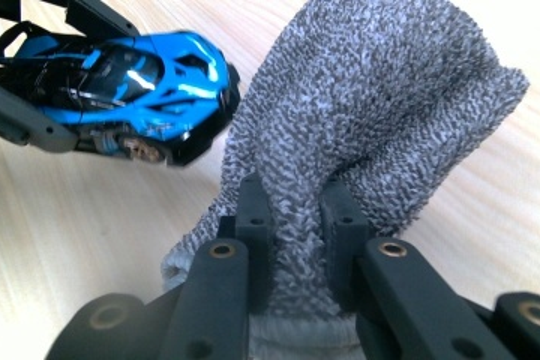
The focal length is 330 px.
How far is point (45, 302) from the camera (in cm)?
19.2
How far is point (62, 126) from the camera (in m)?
0.15
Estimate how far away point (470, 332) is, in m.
0.05
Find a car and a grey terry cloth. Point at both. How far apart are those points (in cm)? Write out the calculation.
Car: pixel (138, 92), depth ≈ 14.6 cm
Grey terry cloth: pixel (383, 92), depth ≈ 9.1 cm
Offset in the image plane ≈ 9.1 cm
Depth offset = 14.6 - 9.1 = 5.5 cm
Total distance = sqrt(offset in the image plane^2 + depth offset^2) = sqrt(9.1^2 + 5.5^2) = 10.6 cm
